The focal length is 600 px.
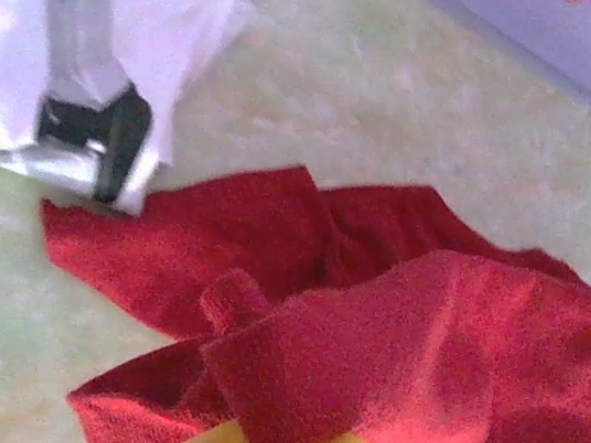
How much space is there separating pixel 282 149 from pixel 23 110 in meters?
0.18

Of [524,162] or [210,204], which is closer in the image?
[210,204]

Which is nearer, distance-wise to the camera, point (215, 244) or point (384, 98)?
point (215, 244)

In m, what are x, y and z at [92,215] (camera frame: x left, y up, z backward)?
(0.120, 0.004, -0.349)

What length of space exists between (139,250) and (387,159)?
22.5 centimetres

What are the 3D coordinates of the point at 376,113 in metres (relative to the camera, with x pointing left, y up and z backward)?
(-0.066, 0.088, -0.492)

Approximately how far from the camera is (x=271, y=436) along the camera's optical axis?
82 mm

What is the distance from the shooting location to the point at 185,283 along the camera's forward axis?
36.7cm

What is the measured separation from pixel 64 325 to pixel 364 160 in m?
0.26

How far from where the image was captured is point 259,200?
41.1cm

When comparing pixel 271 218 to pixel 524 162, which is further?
pixel 524 162

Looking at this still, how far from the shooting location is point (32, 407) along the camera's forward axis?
0.32 m

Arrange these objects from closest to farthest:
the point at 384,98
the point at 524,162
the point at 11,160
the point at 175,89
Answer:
1. the point at 11,160
2. the point at 175,89
3. the point at 384,98
4. the point at 524,162

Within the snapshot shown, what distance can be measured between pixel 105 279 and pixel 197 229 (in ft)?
0.21

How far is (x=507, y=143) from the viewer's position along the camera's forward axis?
1.861 ft

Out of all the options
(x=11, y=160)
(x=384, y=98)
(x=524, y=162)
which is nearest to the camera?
(x=11, y=160)

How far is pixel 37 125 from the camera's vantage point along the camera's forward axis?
32.3 centimetres

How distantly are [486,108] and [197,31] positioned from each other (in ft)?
0.97

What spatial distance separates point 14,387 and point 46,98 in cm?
16.2

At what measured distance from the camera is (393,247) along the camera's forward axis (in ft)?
1.48

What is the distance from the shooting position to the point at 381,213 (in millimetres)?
459

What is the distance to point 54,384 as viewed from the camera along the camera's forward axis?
331 millimetres

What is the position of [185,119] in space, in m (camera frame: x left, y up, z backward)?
(0.075, 0.069, -0.404)
